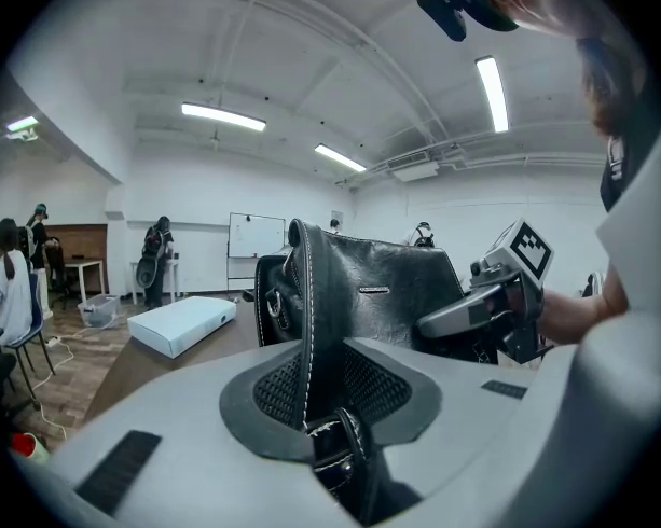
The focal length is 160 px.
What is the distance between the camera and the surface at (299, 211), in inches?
152.4 in

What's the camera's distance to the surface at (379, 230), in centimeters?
428.9 cm

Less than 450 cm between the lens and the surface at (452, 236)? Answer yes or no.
Yes

